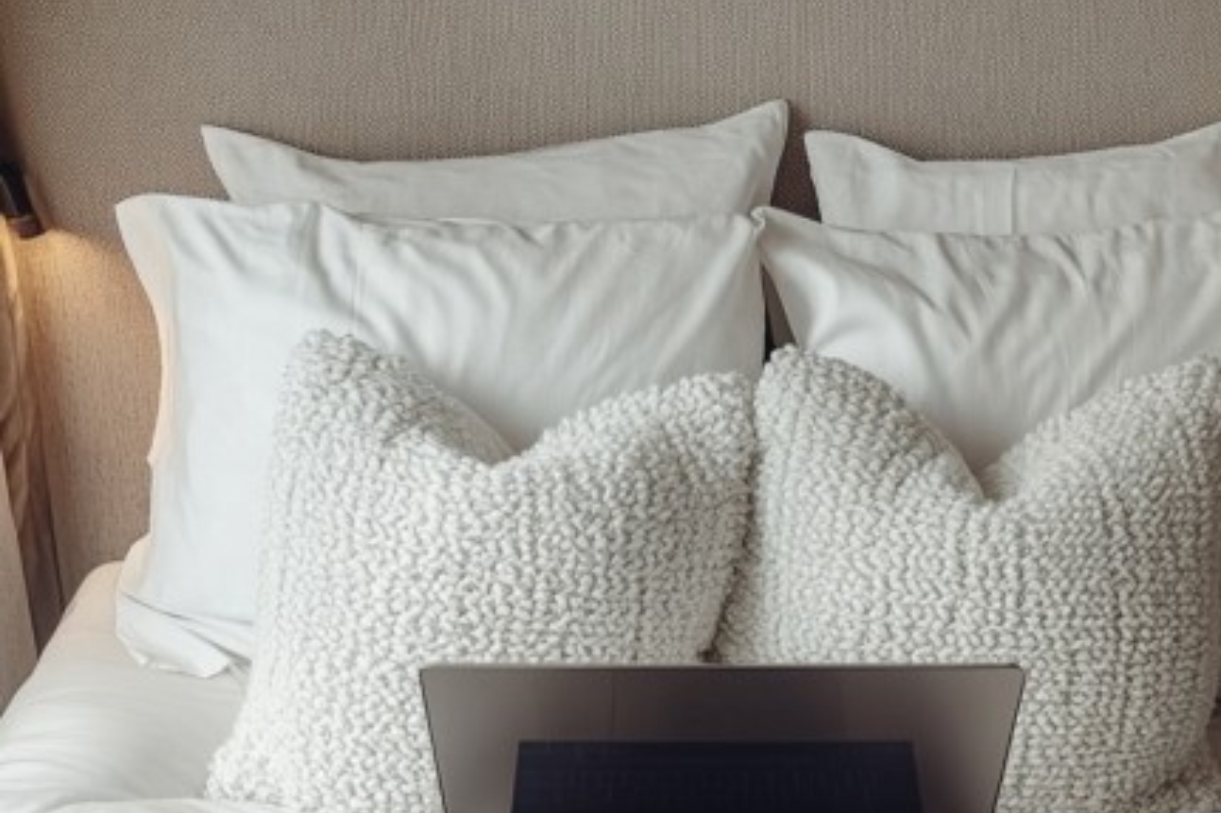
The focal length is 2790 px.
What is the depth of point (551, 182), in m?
2.25
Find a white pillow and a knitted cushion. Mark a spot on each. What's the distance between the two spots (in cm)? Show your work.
White pillow: pixel (415, 310), depth: about 211.5 cm
Knitted cushion: pixel (463, 562), depth: about 187.1 cm
Offset in the image plane: about 21.0 cm
Depth offset = 211.5 - 187.1 = 24.4 cm
Straight-line distance = sqrt(offset in the image plane^2 + depth offset^2) = sqrt(21.0^2 + 24.4^2) = 32.2 cm
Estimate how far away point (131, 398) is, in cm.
238.6
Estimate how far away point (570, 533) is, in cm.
188.2
